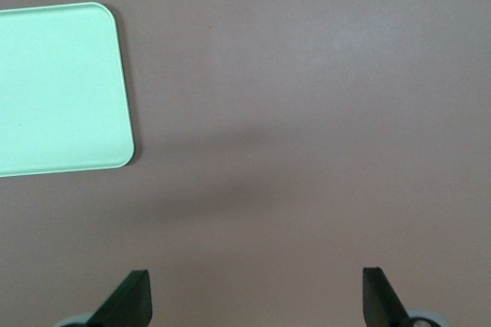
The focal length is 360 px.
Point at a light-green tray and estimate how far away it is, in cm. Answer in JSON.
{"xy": [56, 115], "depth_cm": 59.3}
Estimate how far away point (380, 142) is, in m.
0.593
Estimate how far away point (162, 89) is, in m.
0.586
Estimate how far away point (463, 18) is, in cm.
55.7
